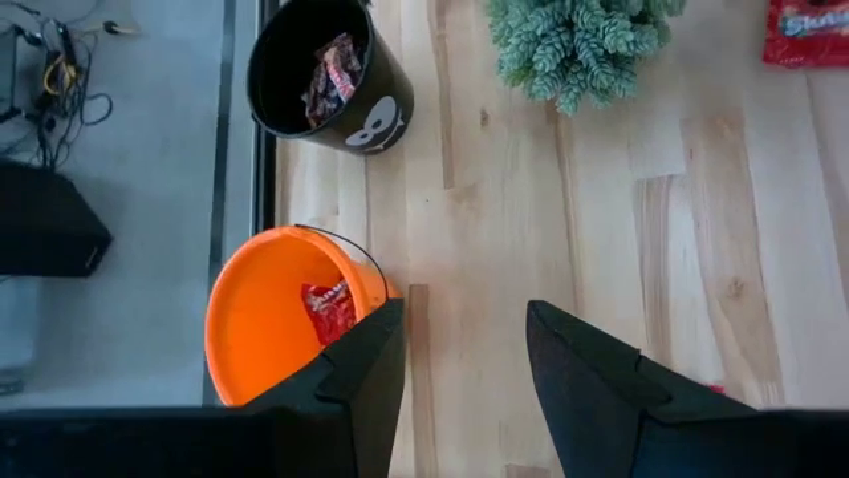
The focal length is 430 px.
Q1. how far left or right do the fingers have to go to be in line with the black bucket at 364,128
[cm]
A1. left 7.3cm

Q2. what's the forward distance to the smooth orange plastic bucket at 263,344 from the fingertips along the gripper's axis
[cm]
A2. 25.2cm

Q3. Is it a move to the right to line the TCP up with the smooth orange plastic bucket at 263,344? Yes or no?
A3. no

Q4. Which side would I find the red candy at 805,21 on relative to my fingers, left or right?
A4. right

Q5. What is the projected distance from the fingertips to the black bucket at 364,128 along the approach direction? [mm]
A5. 330mm

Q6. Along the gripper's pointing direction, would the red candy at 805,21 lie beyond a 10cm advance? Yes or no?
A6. yes

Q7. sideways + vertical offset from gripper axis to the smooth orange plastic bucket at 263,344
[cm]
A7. left 16.7cm / down 17.3cm

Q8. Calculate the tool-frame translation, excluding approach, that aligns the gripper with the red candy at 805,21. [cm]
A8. right 27.5cm / up 10.3cm

